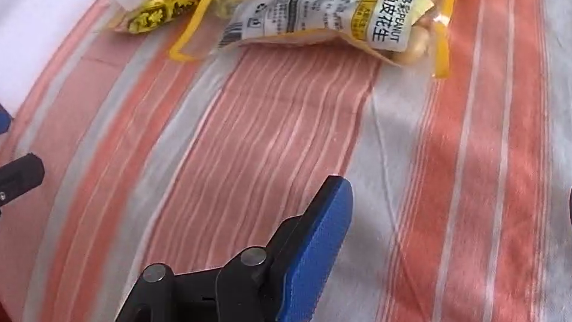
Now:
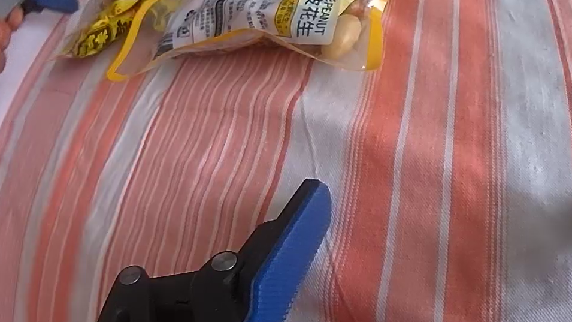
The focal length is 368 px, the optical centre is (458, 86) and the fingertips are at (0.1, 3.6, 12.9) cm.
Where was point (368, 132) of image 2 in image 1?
[434, 132]
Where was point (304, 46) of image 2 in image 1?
[379, 50]
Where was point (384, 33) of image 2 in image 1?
[449, 46]
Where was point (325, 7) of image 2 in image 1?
[399, 17]
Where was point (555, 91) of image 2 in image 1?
out of view
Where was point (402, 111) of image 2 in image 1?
[463, 116]
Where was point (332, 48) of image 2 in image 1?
[404, 55]
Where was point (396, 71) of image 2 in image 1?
[459, 80]
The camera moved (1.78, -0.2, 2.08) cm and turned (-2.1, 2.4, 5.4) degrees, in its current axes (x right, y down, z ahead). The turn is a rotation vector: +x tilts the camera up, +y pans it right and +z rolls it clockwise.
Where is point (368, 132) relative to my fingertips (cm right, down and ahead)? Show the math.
Same point in image 1: (434, 132)
Lens distortion: small
With the camera's turn undone = (434, 132) rotated by (2.1, -2.4, -5.4) degrees = (422, 121)
Parallax in x = 422 - 368 = 54 px
Pixels from centre = 422 - 458 = -36 px
Depth = (focal length * move right - pixels from centre * move ahead) / parallax = (368 * 1.78 - (-36) * 2.08) / 54 = (655.04 - (-74.88)) / 54 = 729.92 / 54 = 13.5 cm
Right of the camera = (x - centre x) * depth / focal length = (368 - 458) * 13.5 / 368 = -3.3 cm
Down from the camera = (y - centre y) * depth / focal length = (132 - 86) * 13.5 / 368 = 1.7 cm
From the fingertips = (right, down, depth) - fingertips = (-3.3, 1.7, 13.5) - (0.1, 3.6, 12.9) = (-3.4, -1.9, 0.6) cm
Between the fingers? maybe
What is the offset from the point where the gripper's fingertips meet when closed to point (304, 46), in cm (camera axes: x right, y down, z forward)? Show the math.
Same point in image 1: (379, 50)
Lens distortion: too large to triangulate
Depth by eye: about 13.7 cm
Right of the camera: about -6.1 cm
Down from the camera: about -1.6 cm
From the fingertips = (right, down, depth) - fingertips = (-6.1, -1.6, 13.7) - (0.1, 3.6, 12.9) = (-6.2, -5.2, 0.8) cm
Between the fingers? no
